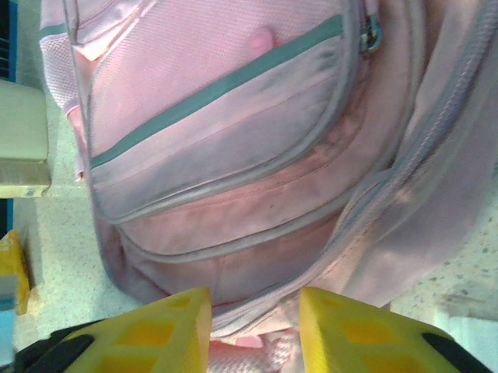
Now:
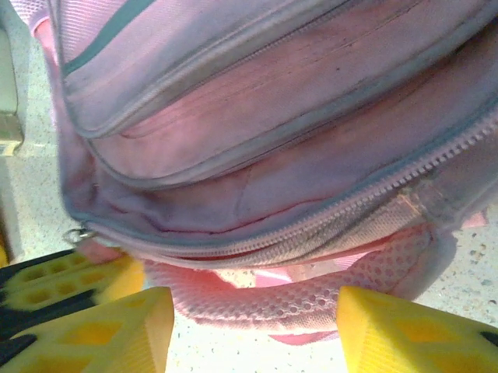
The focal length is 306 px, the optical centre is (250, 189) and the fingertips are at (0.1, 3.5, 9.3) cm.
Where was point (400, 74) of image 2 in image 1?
[306, 221]
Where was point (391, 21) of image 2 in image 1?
[308, 176]
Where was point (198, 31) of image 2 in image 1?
[178, 170]
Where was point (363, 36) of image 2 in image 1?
[290, 182]
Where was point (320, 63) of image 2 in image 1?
[262, 197]
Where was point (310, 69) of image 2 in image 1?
[256, 199]
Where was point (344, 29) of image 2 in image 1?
[280, 174]
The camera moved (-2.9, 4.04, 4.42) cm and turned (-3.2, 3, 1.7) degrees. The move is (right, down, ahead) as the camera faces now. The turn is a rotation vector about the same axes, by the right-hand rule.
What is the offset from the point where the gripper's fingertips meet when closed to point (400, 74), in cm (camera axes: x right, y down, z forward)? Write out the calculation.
In image 1: (306, 221)
Lens distortion: small
With the camera's turn undone = (306, 221) rotated by (3.2, -3, -1.7) degrees = (290, 202)
Parallax in y = 202 − 74 = 128 px
Pixels from centre = 202 − 189 = 13 px
Depth = (focal length × move down − pixels from centre × move ahead) / parallax = (306 × 4.04 − 13 × 4.42) / 128 = (1236.24 − 57.46) / 128 = 1178.78 / 128 = 9.2 cm
Right of the camera = (x − centre x) × depth / focal length = (400 − 250) × 9.2 / 306 = 4.5 cm
Down from the camera = (y − centre y) × depth / focal length = (74 − 189) × 9.2 / 306 = -3.5 cm
Offset = (right, down, depth) − fingertips = (4.5, -3.5, 9.2) − (0.1, 3.5, 9.3) = (4.4, -7.0, -0.1) cm
Between the fingers? no
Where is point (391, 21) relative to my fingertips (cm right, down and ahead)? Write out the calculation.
In image 1: (308, 176)
Lens distortion: small
With the camera's turn undone = (308, 176) rotated by (3.2, -3, -1.7) degrees = (291, 158)
Parallax in y = 158 − 21 = 137 px
Pixels from centre = 158 − 189 = -31 px
Depth = (focal length × move down − pixels from centre × move ahead) / parallax = (306 × 4.04 − (-31) × 4.42) / 137 = (1236.24 − (-137.02)) / 137 = 1373.26 / 137 = 10.0 cm
Right of the camera = (x − centre x) × depth / focal length = (391 − 250) × 10.0 / 306 = 4.6 cm
Down from the camera = (y − centre y) × depth / focal length = (21 − 189) × 10.0 / 306 = -5.5 cm
Offset = (right, down, depth) − fingertips = (4.6, -5.5, 10.0) − (0.1, 3.5, 9.3) = (4.5, -9.0, 0.7) cm
Between the fingers? no
